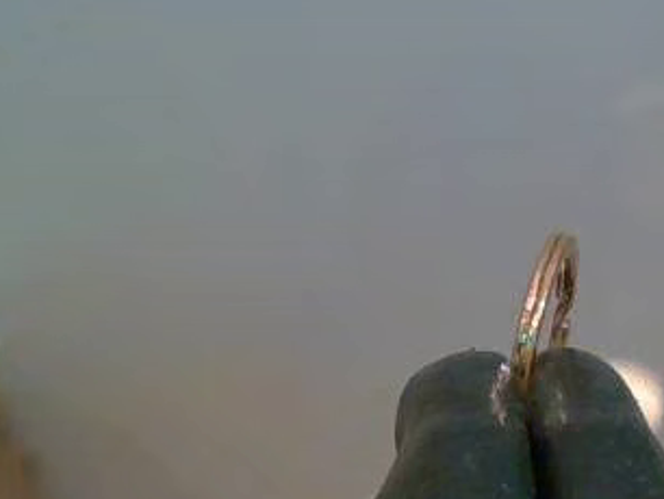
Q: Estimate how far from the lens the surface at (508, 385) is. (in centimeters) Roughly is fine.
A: Around 8 centimeters.
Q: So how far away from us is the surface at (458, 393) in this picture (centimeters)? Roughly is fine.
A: Somewhere near 8 centimeters.
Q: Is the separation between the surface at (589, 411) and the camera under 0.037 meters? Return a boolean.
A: false
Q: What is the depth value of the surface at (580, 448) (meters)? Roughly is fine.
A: Roughly 0.07 meters.
